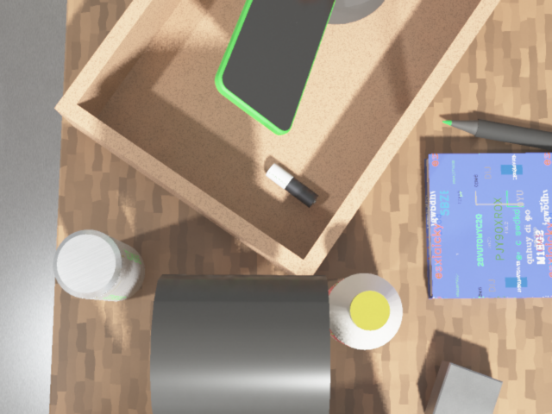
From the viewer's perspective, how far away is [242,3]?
33.87 inches

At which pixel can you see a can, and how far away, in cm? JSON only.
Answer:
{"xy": [97, 266], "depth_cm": 70.0}

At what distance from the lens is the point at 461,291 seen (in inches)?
31.75

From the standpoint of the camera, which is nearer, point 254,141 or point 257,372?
point 257,372

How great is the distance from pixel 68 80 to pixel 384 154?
306 millimetres

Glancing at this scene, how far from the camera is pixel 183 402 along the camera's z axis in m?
0.550

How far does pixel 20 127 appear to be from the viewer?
1732 millimetres

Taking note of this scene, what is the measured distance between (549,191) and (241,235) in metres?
0.282

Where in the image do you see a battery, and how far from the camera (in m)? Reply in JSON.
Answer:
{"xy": [291, 185], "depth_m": 0.825}

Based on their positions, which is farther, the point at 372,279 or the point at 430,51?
the point at 430,51

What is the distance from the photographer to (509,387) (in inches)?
32.32

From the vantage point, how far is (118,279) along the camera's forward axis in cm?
70.5

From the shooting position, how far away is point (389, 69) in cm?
85.3

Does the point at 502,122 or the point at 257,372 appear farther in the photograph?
the point at 502,122

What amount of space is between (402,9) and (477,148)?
0.149 metres

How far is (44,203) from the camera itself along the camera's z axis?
171.4cm

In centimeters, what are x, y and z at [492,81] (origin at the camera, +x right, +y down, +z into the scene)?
(20.2, -11.7, 85.5)

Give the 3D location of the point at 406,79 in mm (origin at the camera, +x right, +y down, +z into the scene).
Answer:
(122, -119, 852)

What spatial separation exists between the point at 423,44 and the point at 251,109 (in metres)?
0.223
